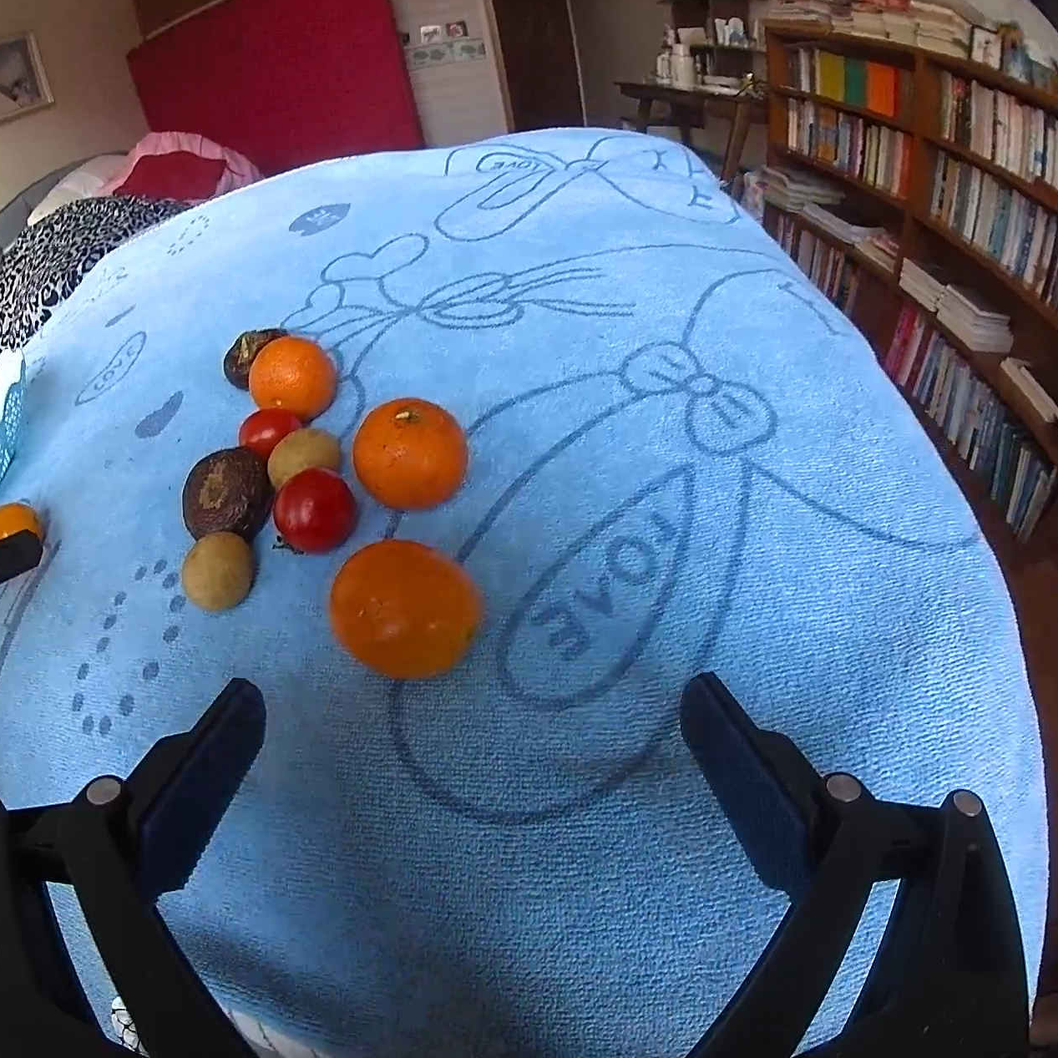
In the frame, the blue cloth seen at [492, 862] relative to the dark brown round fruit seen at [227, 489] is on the right.
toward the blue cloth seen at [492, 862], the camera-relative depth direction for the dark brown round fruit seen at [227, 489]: closer
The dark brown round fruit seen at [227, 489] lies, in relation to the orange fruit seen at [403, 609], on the left side of it in the image.
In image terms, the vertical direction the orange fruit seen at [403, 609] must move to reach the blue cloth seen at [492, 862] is down.
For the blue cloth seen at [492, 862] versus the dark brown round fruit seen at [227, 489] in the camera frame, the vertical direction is down.
